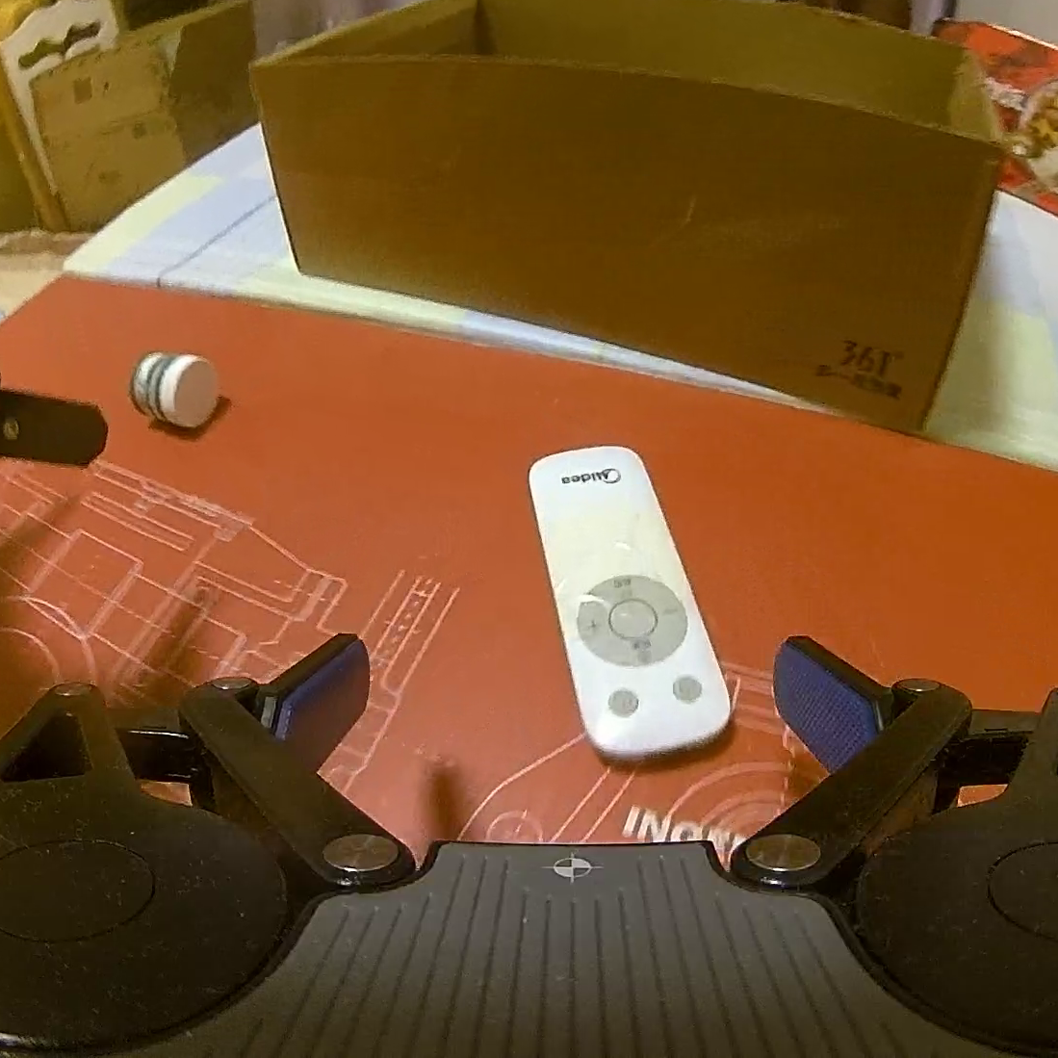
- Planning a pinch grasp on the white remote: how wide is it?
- 4.0 cm.
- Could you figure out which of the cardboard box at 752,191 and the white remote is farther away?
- The cardboard box.
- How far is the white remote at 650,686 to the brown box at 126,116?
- 127.5 cm.
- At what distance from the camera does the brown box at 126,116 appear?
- 94.9 cm.
